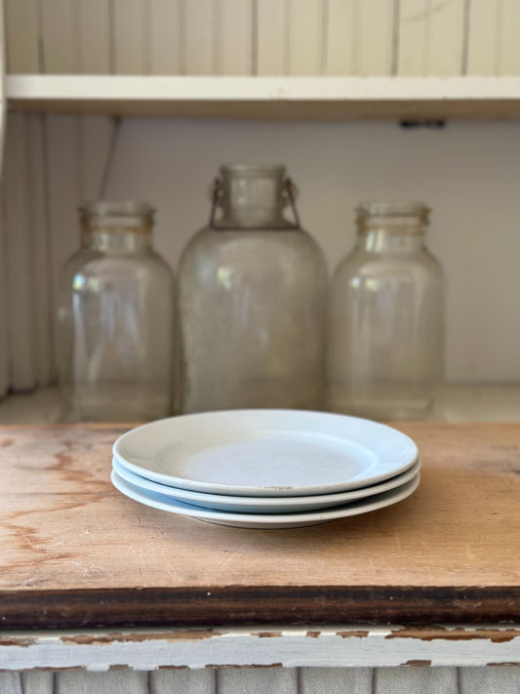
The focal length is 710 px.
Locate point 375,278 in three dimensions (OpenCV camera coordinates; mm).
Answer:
(177, -105, 1092)

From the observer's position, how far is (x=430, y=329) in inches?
43.6

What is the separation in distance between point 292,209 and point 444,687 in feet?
2.74

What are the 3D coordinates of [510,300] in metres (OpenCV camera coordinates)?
(0.47, -0.09, 1.32)

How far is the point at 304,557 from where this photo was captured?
56 centimetres

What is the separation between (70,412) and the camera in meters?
1.09

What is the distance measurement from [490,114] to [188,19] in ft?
1.71

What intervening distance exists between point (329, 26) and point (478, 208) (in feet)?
1.36

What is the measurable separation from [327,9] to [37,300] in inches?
27.5

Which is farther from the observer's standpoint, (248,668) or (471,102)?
(471,102)

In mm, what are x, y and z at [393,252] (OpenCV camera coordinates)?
(208, -147, 1103)

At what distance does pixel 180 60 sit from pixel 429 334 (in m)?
0.60

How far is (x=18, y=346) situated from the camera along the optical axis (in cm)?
125

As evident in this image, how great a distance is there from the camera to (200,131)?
126 centimetres

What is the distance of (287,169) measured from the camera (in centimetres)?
128

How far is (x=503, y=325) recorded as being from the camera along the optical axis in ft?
4.36

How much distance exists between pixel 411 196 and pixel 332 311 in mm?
303

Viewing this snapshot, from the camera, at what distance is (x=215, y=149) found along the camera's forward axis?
127 centimetres

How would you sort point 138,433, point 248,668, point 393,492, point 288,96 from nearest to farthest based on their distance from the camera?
point 248,668
point 393,492
point 138,433
point 288,96

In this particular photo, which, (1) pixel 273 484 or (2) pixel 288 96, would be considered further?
(2) pixel 288 96

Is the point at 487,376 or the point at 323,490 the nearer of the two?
the point at 323,490

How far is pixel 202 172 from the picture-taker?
50.2 inches

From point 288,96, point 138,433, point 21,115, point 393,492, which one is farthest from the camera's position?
point 21,115
